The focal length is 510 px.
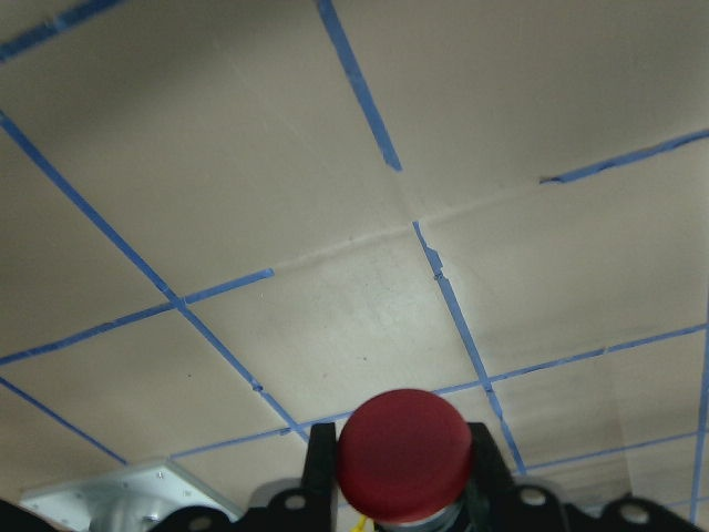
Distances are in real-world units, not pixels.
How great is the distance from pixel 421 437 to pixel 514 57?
28.5cm

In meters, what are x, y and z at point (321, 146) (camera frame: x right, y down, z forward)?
(-0.026, -0.089, 0.379)

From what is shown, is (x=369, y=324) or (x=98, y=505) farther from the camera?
(x=98, y=505)

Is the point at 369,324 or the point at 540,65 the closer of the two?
the point at 540,65

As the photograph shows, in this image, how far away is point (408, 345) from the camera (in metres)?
0.537

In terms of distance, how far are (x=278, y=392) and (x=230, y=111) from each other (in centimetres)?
34.0

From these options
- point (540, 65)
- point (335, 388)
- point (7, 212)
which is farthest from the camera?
point (335, 388)

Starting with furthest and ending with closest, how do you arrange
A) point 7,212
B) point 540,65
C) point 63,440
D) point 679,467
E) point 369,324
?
point 679,467 → point 63,440 → point 369,324 → point 7,212 → point 540,65

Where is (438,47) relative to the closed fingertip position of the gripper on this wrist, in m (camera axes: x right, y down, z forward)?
(0.040, -0.201, 0.173)

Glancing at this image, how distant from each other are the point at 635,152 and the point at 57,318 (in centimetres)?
52.8

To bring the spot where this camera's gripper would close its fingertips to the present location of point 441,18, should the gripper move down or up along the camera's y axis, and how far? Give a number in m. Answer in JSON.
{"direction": "up", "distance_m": 0.214}

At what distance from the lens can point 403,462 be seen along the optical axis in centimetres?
13.6

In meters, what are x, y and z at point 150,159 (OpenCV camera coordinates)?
(-0.154, -0.081, 0.381)

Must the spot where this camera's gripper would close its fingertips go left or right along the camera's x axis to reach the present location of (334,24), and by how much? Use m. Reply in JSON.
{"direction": "left", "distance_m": 0.027}

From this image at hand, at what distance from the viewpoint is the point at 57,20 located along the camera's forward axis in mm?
315

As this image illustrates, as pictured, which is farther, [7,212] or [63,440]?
[63,440]

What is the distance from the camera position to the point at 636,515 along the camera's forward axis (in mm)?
101

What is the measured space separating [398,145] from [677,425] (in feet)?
1.838

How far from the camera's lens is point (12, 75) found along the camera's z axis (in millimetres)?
336

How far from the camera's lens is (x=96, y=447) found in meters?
0.655

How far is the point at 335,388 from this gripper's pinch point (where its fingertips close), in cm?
43.5

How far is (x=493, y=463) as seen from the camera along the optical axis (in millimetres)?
129

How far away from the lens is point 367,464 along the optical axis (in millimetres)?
137

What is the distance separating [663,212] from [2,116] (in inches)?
20.11

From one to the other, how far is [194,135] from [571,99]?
26.8 cm

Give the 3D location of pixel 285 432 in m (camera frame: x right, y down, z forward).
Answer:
(-0.091, 0.207, 0.645)

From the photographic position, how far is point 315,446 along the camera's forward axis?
0.141 m
